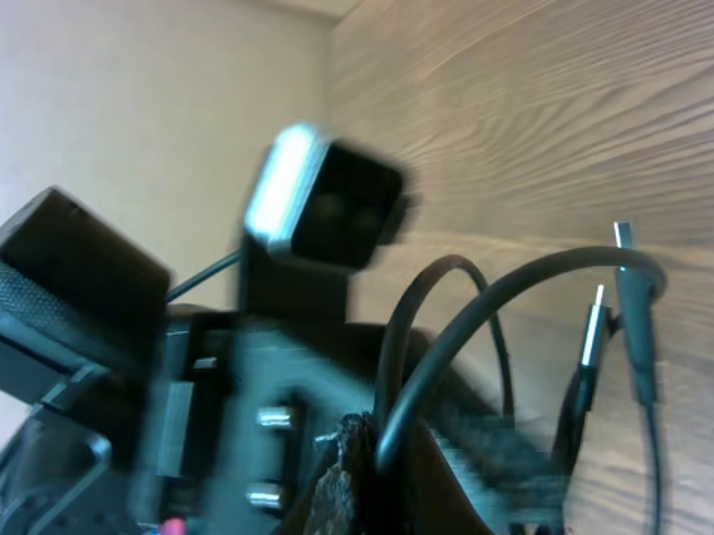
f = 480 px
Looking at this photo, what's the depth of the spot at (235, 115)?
888 millimeters
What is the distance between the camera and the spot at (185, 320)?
147 millimeters
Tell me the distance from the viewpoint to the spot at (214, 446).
148 millimeters
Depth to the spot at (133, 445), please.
212 millimeters
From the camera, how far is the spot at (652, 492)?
333 millimeters
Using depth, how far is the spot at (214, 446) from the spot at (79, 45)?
845 millimeters
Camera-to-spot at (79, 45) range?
783 millimeters
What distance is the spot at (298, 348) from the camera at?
134 millimeters
